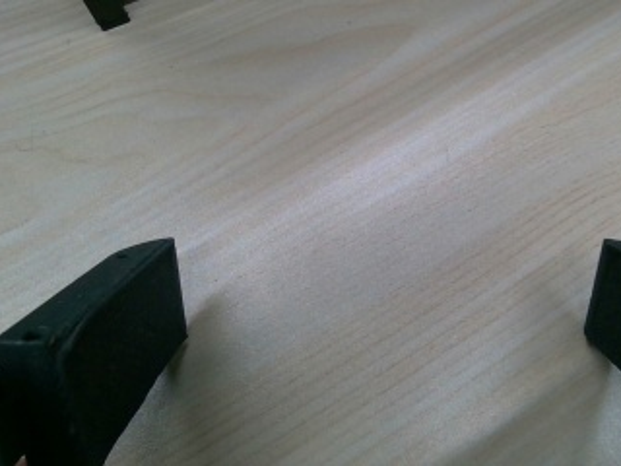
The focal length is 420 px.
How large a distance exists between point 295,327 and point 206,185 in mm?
65

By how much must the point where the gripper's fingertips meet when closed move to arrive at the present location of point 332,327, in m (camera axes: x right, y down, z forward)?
(-0.012, 0.022, 0.020)

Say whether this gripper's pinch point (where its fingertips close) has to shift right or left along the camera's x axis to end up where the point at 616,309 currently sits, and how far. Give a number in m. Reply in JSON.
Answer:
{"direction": "right", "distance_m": 0.047}

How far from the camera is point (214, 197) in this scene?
0.159 metres

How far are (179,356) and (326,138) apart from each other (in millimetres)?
95

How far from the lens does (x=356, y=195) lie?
0.506 ft

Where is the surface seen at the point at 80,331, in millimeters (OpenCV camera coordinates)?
(-34, 15, 65)

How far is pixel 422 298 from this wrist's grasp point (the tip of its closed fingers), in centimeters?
3.1

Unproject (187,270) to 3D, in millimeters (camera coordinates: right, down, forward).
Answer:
(-41, 13, 146)

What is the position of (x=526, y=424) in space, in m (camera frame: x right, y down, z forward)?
(0.061, 0.054, 0.114)

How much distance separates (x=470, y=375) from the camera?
0.400ft

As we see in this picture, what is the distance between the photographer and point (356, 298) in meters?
0.136

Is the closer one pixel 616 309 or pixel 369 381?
pixel 616 309

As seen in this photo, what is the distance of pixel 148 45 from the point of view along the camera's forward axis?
0.201m

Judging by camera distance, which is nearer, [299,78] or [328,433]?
[328,433]

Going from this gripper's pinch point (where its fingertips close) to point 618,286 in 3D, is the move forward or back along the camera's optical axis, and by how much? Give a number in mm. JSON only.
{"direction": "back", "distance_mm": 28}

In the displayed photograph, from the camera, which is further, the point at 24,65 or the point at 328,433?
the point at 24,65

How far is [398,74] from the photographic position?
0.594 feet

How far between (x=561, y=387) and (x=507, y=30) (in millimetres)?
159

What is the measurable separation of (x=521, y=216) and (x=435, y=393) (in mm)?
70

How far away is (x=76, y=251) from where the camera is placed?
0.502 ft

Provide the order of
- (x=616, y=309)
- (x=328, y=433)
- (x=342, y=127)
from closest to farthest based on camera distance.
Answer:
1. (x=616, y=309)
2. (x=328, y=433)
3. (x=342, y=127)

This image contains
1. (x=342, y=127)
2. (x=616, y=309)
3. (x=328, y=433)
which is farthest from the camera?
(x=342, y=127)

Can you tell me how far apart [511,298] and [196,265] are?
4.13 inches

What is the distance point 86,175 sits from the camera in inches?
6.63

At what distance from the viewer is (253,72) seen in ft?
0.617
